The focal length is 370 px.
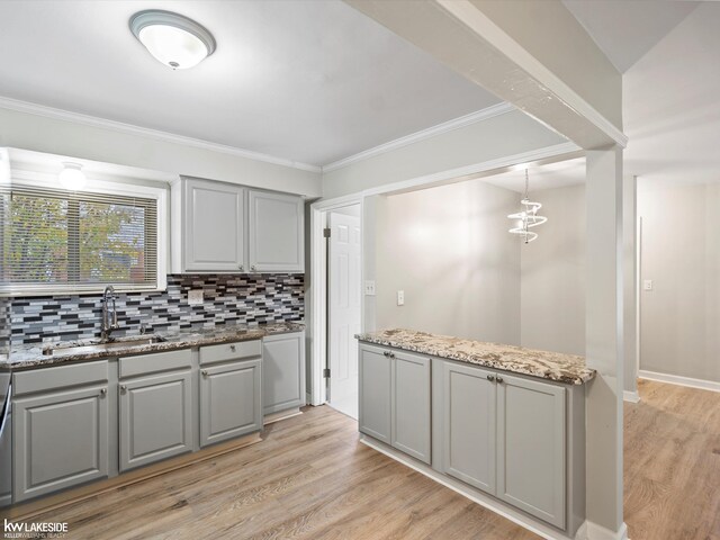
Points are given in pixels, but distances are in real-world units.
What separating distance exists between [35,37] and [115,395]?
1.99 m

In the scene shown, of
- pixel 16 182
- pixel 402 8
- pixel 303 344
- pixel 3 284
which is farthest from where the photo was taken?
pixel 303 344

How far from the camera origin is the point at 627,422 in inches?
135

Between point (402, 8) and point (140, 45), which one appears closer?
point (402, 8)

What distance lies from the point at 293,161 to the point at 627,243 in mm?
3534

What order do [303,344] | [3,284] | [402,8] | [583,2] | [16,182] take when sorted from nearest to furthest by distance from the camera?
[402,8], [3,284], [583,2], [16,182], [303,344]

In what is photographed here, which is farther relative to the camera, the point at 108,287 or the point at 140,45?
the point at 108,287

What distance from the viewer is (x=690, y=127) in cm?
270

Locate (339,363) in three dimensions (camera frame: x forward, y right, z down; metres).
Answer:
(4.04, -0.23, 1.02)

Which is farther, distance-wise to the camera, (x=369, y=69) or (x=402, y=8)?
(x=369, y=69)

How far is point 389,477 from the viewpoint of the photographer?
2.52m

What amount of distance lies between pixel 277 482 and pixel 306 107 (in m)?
2.48

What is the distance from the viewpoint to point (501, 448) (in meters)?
2.08

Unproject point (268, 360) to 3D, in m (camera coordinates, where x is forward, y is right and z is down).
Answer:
(3.39, -0.84, 0.83)

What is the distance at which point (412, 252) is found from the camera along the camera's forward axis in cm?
350

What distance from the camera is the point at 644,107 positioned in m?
2.38

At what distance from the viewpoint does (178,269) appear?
2.97 meters

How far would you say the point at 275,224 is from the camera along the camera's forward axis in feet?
11.4

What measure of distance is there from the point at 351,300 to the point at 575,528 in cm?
275

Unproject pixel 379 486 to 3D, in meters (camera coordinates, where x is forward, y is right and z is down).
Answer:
(2.42, 0.13, 1.41)

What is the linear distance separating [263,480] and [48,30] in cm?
270

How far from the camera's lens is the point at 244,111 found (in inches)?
96.5

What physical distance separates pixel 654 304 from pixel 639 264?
0.52 meters
